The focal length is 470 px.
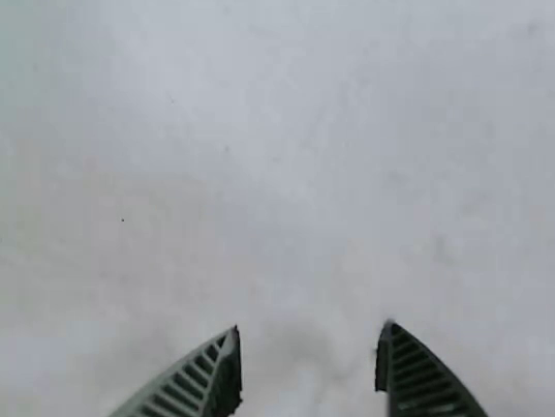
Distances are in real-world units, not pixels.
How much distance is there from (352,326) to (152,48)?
0.104 meters

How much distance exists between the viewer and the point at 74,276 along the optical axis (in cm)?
14.1

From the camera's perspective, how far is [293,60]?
5.70 inches

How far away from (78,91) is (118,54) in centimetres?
1.6

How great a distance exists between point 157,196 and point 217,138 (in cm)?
2.5

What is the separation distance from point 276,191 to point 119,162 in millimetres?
48

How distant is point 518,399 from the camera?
0.147m

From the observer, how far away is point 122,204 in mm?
142

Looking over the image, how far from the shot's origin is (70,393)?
0.464 feet

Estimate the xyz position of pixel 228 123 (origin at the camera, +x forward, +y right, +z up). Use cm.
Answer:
(14.3, -1.5, 2.6)

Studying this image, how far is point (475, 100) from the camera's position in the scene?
0.147m

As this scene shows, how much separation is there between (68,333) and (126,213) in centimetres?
4.0

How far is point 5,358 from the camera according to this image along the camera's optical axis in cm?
14.0

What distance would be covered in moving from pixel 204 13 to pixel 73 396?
0.122 metres

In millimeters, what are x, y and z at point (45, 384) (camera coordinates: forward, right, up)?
(141, -70, -53)

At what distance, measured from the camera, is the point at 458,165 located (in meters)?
0.146

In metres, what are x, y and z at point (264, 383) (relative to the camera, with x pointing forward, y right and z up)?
(0.143, -0.004, -0.054)

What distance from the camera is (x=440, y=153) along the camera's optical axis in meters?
0.146
